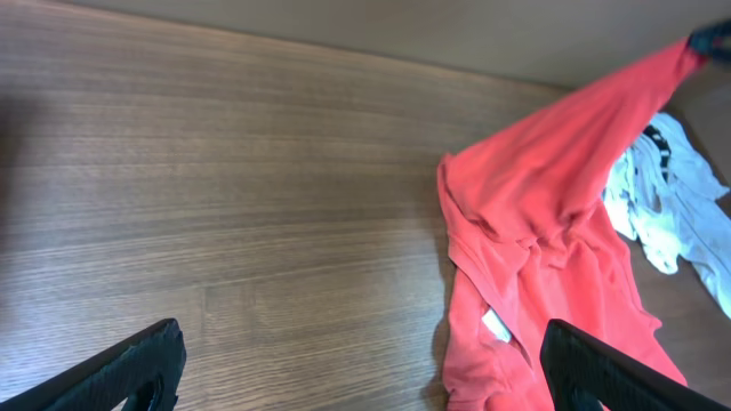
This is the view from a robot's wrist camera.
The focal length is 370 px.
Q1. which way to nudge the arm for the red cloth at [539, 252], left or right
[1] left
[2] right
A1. 2

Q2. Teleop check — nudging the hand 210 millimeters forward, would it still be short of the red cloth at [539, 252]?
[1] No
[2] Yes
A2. 2

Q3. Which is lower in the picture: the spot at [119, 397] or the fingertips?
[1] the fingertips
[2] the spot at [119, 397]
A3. 2

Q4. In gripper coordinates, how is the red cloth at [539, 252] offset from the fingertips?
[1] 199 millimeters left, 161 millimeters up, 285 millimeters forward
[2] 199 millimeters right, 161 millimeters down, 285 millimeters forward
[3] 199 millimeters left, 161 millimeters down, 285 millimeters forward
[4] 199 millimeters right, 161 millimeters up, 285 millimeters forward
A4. 2

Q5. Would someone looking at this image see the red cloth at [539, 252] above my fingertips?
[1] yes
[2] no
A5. 1

